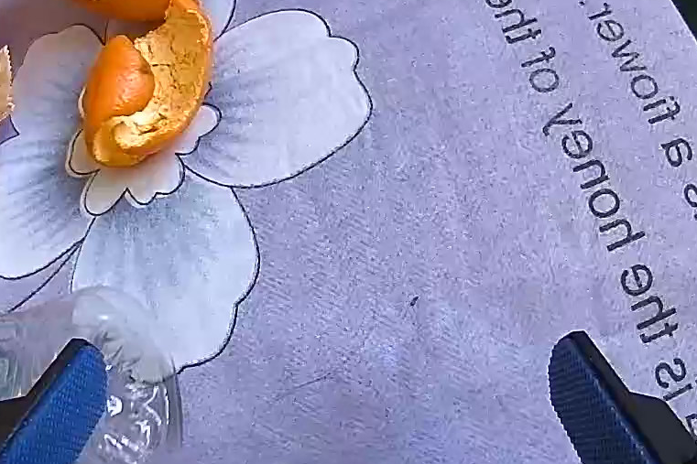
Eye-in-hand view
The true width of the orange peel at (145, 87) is 0.06 meters.
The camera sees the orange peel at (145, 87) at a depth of 0.18 meters.
